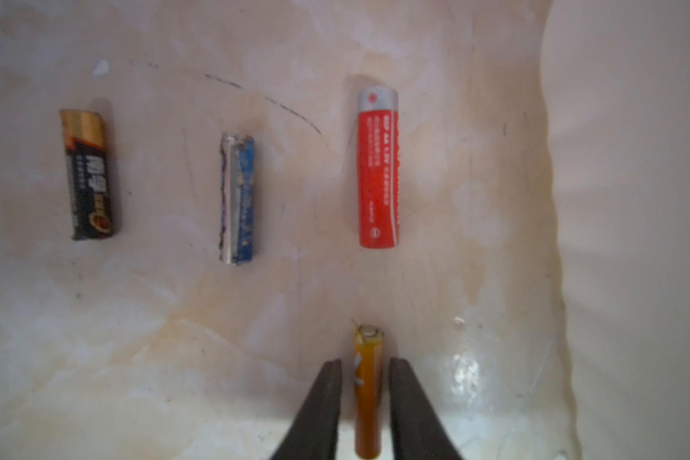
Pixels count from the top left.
[request] I'm aiming for the blue battery near (238, 199): left or right from here?
[reply] left
[request] Compute the lateral displacement of the black-and-gold battery near (88, 176) from the center of the fingertips.
[reply] 0.097 m to the left
[request] fingertips to the red battery near (377, 171), full move in tool frame pls
[reply] 0.005 m to the right; 0.066 m up; 0.019 m forward
[request] Which way and how far, on each of its three axes, should the hand travel to reach the orange battery near (367, 391)?
[reply] 0.002 m to the right; 0.003 m down; 0.005 m back
